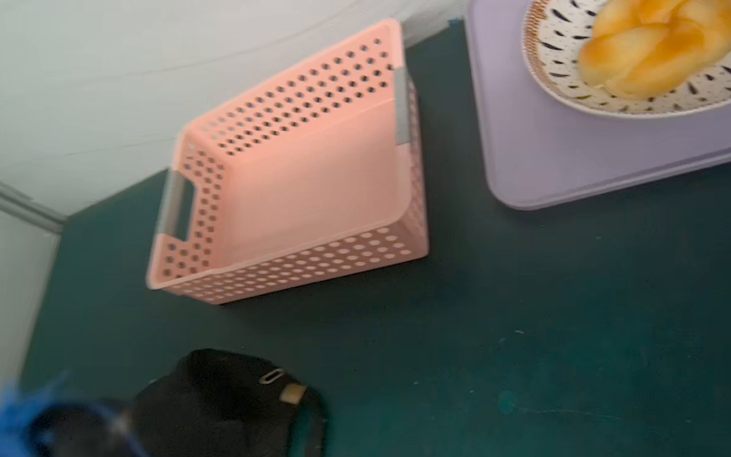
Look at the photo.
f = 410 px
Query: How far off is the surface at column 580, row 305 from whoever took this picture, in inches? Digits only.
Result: 12
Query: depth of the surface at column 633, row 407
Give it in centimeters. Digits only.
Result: 27
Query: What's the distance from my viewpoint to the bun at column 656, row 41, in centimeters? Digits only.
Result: 34
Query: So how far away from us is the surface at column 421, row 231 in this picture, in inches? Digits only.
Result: 15
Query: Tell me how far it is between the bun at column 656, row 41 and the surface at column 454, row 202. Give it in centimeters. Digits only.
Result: 18
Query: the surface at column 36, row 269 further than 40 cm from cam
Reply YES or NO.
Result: YES.
